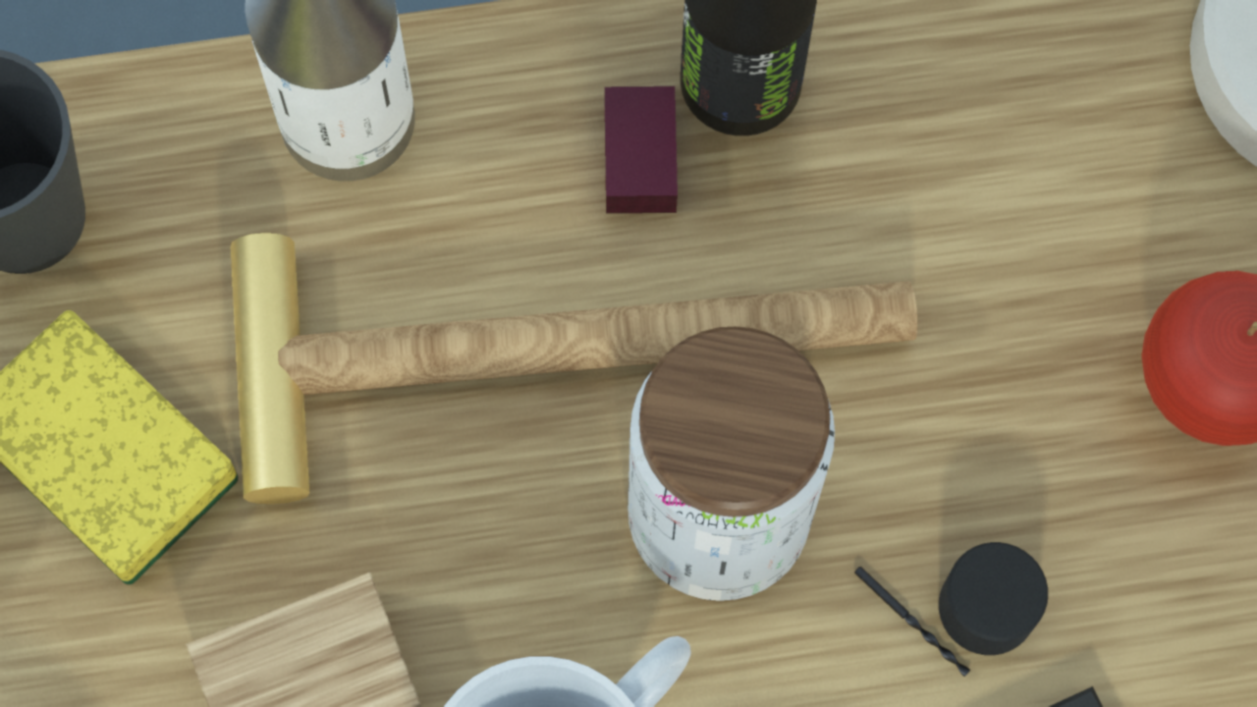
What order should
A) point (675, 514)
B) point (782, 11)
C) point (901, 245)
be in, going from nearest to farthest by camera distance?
point (675, 514) < point (782, 11) < point (901, 245)

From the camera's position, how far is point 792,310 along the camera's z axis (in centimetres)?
107.0

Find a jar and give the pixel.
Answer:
(728, 462)

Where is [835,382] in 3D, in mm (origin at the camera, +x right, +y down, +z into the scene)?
(87, 12, 1088)

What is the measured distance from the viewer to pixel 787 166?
1118 mm

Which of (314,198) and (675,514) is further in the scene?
(314,198)

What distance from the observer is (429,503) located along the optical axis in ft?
3.511

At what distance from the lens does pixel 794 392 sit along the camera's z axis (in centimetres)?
93.5

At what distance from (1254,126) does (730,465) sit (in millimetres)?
312

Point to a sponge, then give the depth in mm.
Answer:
[105,448], 1051 mm

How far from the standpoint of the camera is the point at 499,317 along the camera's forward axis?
3.529 feet

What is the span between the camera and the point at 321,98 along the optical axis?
1.029 m

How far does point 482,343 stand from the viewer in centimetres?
106.5

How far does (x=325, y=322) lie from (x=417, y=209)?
0.064 metres

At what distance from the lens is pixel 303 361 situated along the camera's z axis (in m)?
1.062

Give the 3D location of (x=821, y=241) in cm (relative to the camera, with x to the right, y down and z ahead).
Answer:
(8.3, -4.8, 110.7)

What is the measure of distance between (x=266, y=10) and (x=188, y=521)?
8.44 inches

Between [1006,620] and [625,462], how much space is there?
171 mm
